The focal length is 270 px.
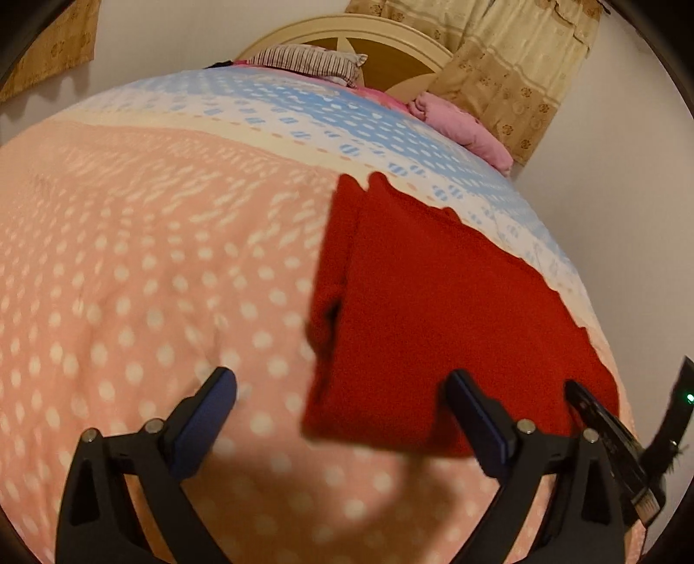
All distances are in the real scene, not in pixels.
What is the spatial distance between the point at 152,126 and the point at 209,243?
0.887 ft

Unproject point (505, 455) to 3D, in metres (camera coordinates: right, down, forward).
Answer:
(0.051, 0.049, 0.058)

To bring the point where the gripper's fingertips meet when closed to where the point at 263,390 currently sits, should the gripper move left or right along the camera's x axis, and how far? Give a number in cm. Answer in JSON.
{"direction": "left", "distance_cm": 3.3}

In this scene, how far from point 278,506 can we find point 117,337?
0.350 feet

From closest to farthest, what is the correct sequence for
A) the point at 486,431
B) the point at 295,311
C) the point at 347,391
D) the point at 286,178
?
the point at 486,431
the point at 347,391
the point at 295,311
the point at 286,178

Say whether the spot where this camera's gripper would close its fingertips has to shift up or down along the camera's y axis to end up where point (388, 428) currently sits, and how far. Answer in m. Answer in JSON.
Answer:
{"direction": "down", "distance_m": 0.022}

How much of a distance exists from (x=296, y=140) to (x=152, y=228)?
0.237 metres

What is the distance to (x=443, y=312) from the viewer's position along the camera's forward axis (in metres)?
0.156

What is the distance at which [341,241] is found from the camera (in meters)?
0.179

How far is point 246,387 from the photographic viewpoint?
108 millimetres

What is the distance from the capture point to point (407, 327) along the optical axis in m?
0.136

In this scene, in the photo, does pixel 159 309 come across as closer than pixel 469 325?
Yes

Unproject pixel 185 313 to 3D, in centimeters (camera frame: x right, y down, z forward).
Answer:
(-7.8, 0.9, 12.0)

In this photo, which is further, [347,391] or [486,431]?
[347,391]

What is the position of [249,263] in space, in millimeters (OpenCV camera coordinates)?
(-55, -20, 158)

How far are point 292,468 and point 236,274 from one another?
110 mm

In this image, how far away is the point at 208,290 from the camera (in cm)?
13.4

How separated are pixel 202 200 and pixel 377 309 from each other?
15.9cm

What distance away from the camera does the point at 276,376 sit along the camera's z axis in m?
0.117

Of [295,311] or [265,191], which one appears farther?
[265,191]

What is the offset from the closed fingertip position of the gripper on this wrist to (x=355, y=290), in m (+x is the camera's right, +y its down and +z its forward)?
(0.009, -0.038, 0.008)

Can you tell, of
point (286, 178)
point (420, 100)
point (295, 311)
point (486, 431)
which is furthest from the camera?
point (420, 100)

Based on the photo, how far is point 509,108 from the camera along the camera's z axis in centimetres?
110.8

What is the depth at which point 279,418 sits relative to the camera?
10.4cm

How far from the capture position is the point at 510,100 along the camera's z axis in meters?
1.065

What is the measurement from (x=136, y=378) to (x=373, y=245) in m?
0.155

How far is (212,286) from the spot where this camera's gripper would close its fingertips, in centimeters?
8.1
